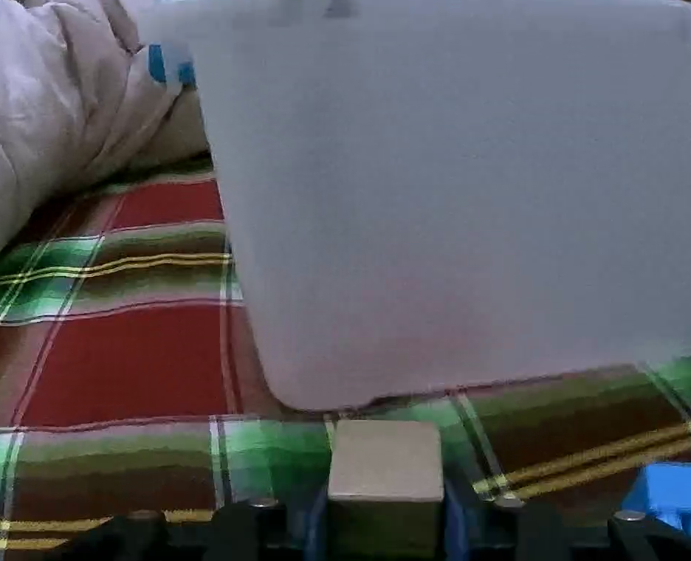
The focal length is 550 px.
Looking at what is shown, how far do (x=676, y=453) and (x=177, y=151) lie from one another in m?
0.389

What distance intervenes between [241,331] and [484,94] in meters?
0.141

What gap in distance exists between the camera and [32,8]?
298 mm

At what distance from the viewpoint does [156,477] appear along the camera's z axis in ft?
0.520

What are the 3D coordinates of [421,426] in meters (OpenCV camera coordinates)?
(0.020, 0.038, 0.141)

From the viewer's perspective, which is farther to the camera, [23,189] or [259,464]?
[23,189]

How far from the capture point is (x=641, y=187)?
5.73 inches

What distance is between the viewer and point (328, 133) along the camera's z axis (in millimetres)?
130

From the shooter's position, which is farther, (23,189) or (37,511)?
(23,189)

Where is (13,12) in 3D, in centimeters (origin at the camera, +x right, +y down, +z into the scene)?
(-21.9, -18.4, 28.4)

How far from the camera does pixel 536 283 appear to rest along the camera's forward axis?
16.5cm

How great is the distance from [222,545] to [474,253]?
10.8 cm

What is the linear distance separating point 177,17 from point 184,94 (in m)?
0.301

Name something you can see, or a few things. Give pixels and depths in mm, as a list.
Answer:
- white plastic bin (503, 184): 143 mm
- tan wooden cube (383, 497): 118 mm

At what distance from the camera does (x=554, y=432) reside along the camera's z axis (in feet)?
0.553

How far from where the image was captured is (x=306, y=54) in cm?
11.6

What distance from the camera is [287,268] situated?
0.155 m

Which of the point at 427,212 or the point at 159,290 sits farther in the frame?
the point at 159,290
